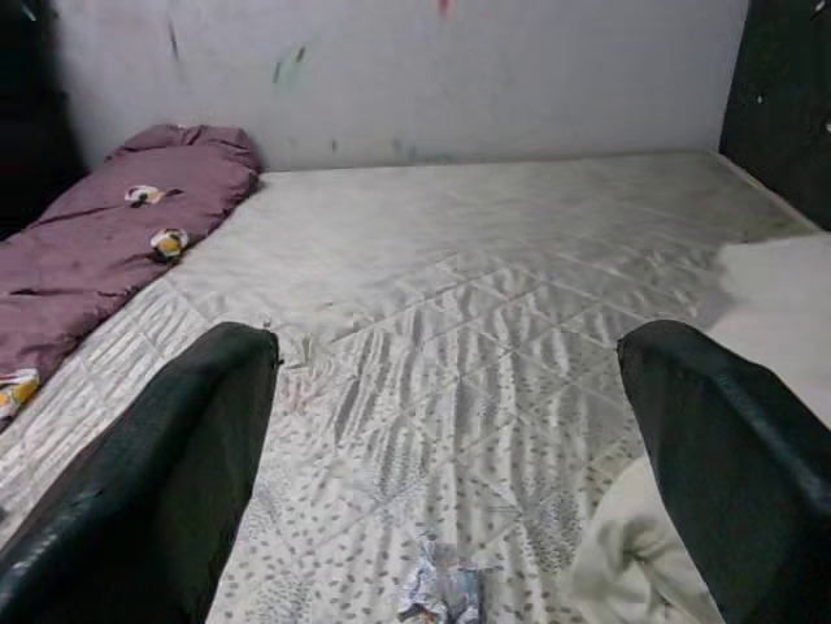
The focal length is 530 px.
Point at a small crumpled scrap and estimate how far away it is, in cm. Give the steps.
Location: (442, 585)
Edges: (404, 582), (482, 582)
Size in pixels = 482 - 404 = 78 px
Actual size: about 6.6 cm
Distance = focal length * actual size / size in pixels = 530 * 6.6 / 78 = 44.8 cm
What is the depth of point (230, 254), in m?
1.063
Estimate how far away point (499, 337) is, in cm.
75.3
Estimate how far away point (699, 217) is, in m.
1.014
